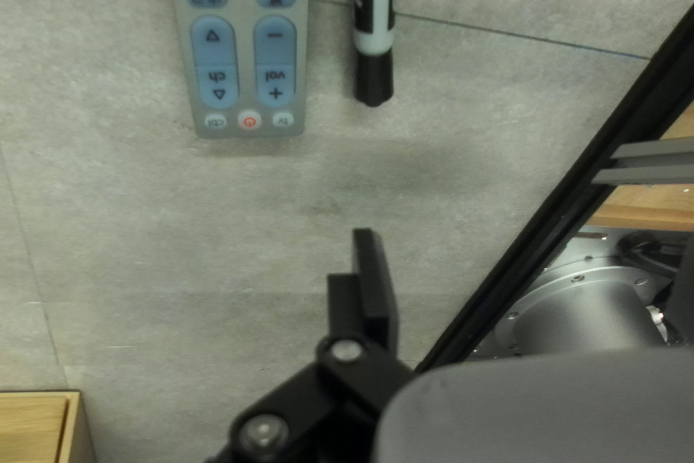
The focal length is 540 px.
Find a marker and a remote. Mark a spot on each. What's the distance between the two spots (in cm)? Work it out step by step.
Marker: pixel (374, 34), depth ~ 20.9 cm
Remote: pixel (245, 54), depth ~ 20.2 cm
Difference across the image ~ 5.0 cm
Depth difference = 20.9 - 20.2 = 0.7 cm
Total distance = sqrt(difference across the image**2 + depth difference**2) = sqrt(5.0**2 + 0.7**2) = 5.0 cm
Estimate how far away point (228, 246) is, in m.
0.322
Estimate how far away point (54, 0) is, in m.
0.200
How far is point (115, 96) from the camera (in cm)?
23.4
